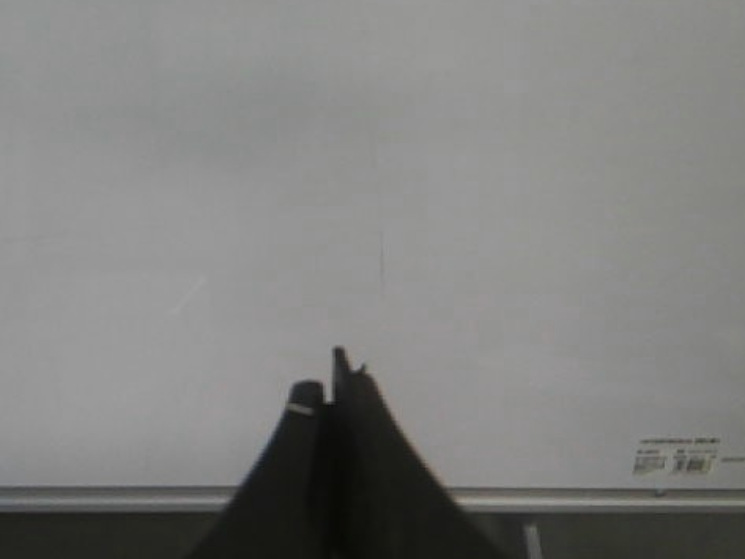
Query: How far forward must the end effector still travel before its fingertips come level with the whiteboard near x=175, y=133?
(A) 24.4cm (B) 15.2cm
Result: (A)
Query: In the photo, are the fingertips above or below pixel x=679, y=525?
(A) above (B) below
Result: (A)
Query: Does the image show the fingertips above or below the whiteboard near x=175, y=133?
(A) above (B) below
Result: (B)
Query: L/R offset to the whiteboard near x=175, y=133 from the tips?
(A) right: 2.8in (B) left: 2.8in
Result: (B)
